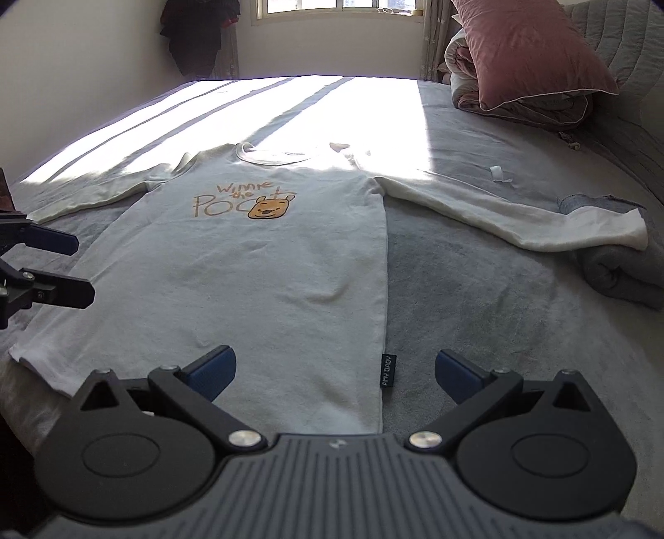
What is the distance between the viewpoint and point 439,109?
0.767 meters

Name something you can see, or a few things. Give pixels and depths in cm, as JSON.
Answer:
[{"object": "long-sleeved shirt", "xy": [266, 270], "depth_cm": 26.7}, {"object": "bed", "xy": [477, 299], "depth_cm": 23.5}]

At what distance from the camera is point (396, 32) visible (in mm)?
1819

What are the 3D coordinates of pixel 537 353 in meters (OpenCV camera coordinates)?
(0.154, 0.060, 0.194)

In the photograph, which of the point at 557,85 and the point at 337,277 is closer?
the point at 337,277

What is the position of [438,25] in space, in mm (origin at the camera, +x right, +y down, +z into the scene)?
(738, -1798, 1584)

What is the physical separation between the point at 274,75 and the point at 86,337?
2.681 metres

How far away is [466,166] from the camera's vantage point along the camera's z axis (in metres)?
0.445

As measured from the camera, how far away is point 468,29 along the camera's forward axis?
2.089 feet

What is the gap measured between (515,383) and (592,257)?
27.4 cm

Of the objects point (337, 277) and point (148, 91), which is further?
point (148, 91)

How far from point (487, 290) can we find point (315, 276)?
0.149 metres

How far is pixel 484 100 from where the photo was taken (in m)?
0.671

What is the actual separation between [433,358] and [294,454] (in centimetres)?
16.4

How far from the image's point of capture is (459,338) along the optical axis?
208 mm

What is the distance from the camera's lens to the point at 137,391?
72 mm

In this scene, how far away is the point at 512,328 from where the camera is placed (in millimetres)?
214

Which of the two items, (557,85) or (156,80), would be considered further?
(156,80)
